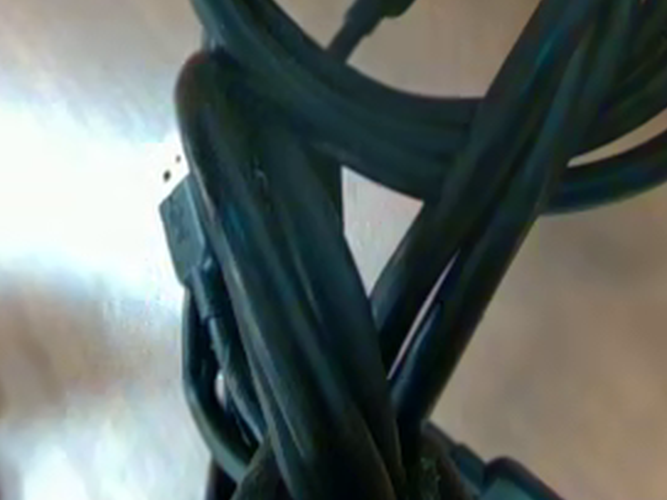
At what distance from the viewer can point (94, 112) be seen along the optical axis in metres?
0.401

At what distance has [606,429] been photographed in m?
0.227

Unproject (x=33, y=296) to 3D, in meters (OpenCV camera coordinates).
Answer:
(-0.145, 0.022, 0.399)

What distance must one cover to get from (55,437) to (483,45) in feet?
0.827

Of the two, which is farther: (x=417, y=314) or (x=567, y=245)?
(x=567, y=245)

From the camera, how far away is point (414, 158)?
0.333 ft

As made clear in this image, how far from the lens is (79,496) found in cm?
35.1

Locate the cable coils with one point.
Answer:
(505, 20)

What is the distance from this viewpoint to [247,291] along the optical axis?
89mm

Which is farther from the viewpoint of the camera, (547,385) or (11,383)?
(11,383)

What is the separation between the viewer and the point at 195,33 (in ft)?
1.205

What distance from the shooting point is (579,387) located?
0.769 feet

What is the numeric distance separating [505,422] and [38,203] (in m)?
0.274

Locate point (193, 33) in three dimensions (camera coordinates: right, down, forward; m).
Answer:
(-0.065, -0.101, 0.369)

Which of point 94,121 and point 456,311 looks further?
point 94,121

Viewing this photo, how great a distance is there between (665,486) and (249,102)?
17.3cm

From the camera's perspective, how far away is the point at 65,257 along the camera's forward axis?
39.0cm

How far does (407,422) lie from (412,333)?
1.2 cm
